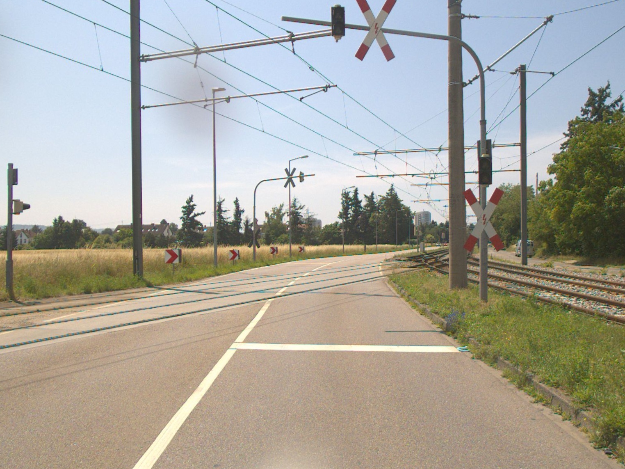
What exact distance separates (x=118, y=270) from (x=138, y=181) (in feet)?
10.3

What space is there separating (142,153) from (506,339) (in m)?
17.5

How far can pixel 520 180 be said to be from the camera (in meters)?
43.2

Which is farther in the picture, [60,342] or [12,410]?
[60,342]

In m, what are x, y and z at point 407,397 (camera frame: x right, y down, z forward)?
(0.94, 1.54, 6.55)

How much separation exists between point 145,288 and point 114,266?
7.85 feet

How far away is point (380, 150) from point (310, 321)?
34.4m

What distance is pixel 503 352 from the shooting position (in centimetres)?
808

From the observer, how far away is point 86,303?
1627 cm

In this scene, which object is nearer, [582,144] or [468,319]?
[468,319]

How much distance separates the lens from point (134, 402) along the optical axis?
628 cm

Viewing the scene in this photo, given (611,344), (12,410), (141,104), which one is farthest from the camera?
(141,104)

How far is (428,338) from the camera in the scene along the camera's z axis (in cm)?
1021

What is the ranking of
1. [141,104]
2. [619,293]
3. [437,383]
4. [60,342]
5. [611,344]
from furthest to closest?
[141,104] > [619,293] > [60,342] > [611,344] > [437,383]

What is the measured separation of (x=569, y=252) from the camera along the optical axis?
2372 inches

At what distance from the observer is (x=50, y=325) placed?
1154cm

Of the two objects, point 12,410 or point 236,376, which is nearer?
point 12,410

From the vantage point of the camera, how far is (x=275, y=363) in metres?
8.01

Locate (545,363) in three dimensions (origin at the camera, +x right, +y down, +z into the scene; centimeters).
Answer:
(245, 130, 695)

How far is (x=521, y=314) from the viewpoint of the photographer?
10681 mm

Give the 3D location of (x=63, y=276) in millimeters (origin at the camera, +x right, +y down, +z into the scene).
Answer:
(-7544, 1210, 20109)

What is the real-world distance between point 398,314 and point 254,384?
6.74 metres

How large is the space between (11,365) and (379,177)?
38443 mm
